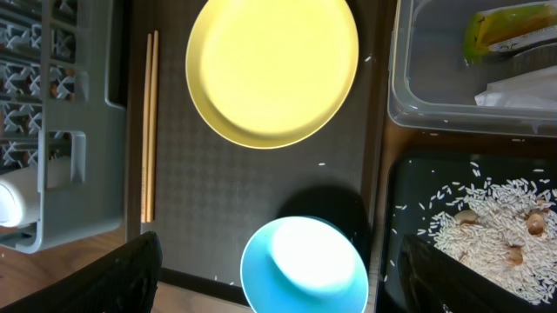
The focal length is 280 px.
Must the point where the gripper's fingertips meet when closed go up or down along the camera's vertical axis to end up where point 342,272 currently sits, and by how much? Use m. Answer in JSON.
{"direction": "down", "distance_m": 0.082}

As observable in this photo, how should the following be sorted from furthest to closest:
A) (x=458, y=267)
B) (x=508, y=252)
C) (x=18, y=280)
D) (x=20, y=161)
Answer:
(x=18, y=280)
(x=20, y=161)
(x=508, y=252)
(x=458, y=267)

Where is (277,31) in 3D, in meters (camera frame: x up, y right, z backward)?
(0.131, 0.001, -0.299)

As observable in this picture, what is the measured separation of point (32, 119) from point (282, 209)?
384 millimetres

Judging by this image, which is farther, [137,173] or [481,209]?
[137,173]

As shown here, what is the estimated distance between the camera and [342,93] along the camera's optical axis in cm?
27.5

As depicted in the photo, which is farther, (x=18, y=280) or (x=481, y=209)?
(x=18, y=280)

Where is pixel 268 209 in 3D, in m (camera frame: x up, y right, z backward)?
(-0.061, -0.008, -0.314)

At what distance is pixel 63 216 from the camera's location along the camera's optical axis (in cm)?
30.5

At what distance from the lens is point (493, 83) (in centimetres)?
23.1

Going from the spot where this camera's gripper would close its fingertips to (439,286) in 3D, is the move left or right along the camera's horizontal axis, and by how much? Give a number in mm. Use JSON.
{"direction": "right", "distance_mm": 42}

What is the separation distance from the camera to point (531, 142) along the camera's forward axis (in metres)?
0.24

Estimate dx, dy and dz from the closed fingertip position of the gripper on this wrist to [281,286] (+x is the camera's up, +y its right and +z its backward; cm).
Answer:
(-10.3, 0.6, -20.0)

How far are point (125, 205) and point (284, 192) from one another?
221mm

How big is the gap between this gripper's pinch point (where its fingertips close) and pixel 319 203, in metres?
0.21

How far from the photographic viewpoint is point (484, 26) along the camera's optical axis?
0.745ft

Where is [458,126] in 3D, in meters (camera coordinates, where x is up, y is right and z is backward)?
(0.026, 0.166, -0.255)

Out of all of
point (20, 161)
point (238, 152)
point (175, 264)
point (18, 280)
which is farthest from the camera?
point (18, 280)

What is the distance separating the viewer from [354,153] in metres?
0.28

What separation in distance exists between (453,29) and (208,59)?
0.25 m

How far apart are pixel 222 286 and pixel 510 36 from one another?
1.218 ft

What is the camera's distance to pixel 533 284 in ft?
0.78

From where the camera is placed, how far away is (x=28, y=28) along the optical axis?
0.40 m

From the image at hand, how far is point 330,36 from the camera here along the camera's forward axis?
0.921 feet

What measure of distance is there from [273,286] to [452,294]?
249mm

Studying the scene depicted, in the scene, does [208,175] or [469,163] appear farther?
[208,175]

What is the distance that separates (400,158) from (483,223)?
0.09 metres
